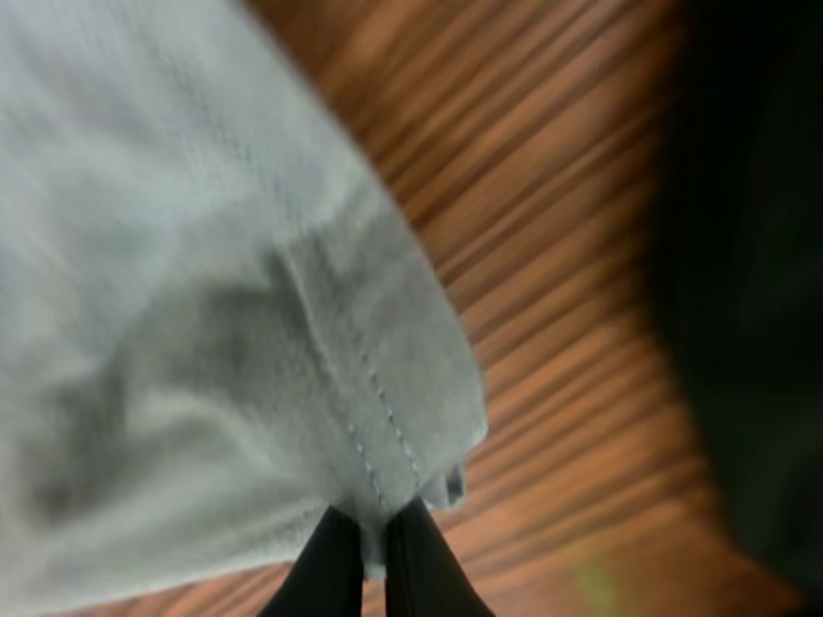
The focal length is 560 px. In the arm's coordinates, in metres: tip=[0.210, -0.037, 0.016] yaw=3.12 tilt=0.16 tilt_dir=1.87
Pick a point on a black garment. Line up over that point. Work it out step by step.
Black garment: at (787, 280)
Going straight down, the gripper lands at: (367, 403)
Gap right in the image ≈ 0.074 m
Gap up in the image ≈ 0.032 m
Image right, in the arm's axes = (cos(yaw), sin(yaw)) = (cos(3.12), sin(3.12)) = (-1.000, 0.022)
Image up, in the arm's axes = (-sin(yaw), cos(yaw)) = (-0.022, -1.000)
Move = gap right × image right + gap up × image up = 0.074 × (-1.000, 0.022) + 0.032 × (-0.022, -1.000) = (-0.075, -0.030) m
Target = tip + move = (0.210, -0.037) + (-0.075, -0.030) = (0.135, -0.067) m
Distance to move = √((-0.075)² + (-0.030)²) = 0.081 m
Lined up before moving (within 0.02 m)? 0.081 ≥ 0.02, so no
